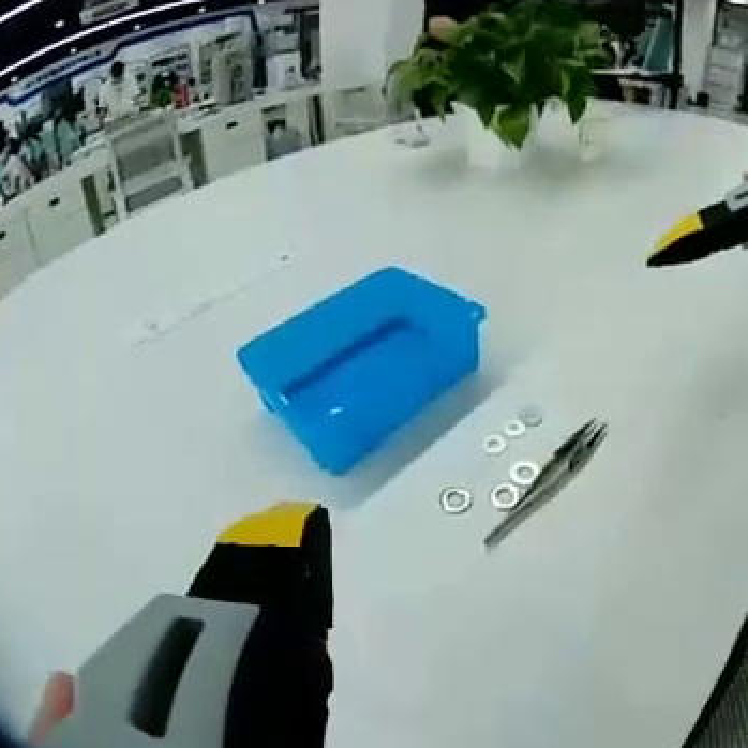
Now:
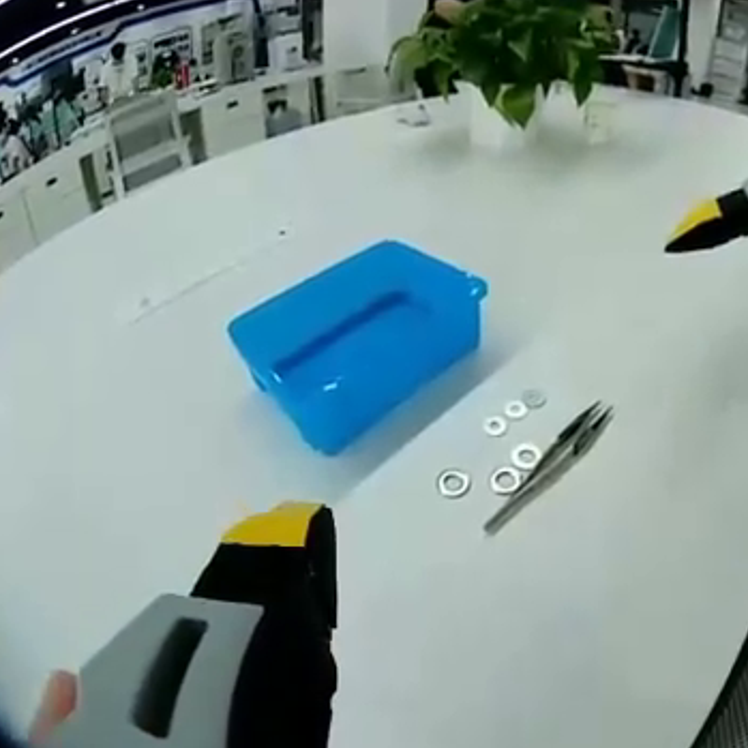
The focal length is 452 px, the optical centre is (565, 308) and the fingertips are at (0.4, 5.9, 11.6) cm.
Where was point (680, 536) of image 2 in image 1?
[671, 549]
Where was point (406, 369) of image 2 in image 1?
[408, 392]
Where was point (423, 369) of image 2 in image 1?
[424, 391]
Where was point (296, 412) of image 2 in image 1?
[305, 434]
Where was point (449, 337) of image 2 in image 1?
[448, 360]
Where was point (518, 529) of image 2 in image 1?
[517, 542]
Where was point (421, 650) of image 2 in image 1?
[422, 660]
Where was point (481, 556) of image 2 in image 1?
[481, 569]
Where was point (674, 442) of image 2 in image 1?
[665, 457]
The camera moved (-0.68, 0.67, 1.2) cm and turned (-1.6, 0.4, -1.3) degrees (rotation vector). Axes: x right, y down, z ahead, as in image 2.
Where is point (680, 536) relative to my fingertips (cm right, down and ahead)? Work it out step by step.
In image 1: (671, 549)
Lens distortion: significant, but it mostly cancels in the depth
With the camera's turn undone = (671, 549) rotated by (1.6, -0.4, 1.3) degrees = (661, 535)
Disparity in x = 661 - 680 = -19 px
Pixels from centre = 661 - 565 = 96 px
Depth = (focal length · move right - pixels from centre · move ahead) / disparity = (452 · (-0.68) - 96 · 1.2) / (-19) = (-307.36 - 115.2) / (-19) = -422.56 / (-19) = 22.2 cm
Right of the camera ≈ 6.4 cm
Down from the camera ≈ 12.6 cm
From the fingertips = (right, down, depth) - fingertips = (6.4, 12.6, 22.2) - (0.4, 5.9, 11.6) = (6.0, 6.7, 10.6) cm
If I closed now, would that point be between the fingertips? no
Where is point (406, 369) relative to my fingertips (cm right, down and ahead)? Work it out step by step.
In image 1: (408, 392)
Lens distortion: small
With the camera's turn undone = (408, 392) rotated by (1.6, -0.4, 1.3) degrees = (403, 376)
Disparity in y = 376 - 369 = 7 px, too small to triangulate
Depth by eye ≈ 28.4 cm
Right of the camera ≈ -10.5 cm
Down from the camera ≈ 4.0 cm
From the fingertips = (right, down, depth) - fingertips = (-10.5, 4.0, 28.4) - (0.4, 5.9, 11.6) = (-10.9, -1.9, 16.8) cm
If I closed now, would that point be between the fingertips? no
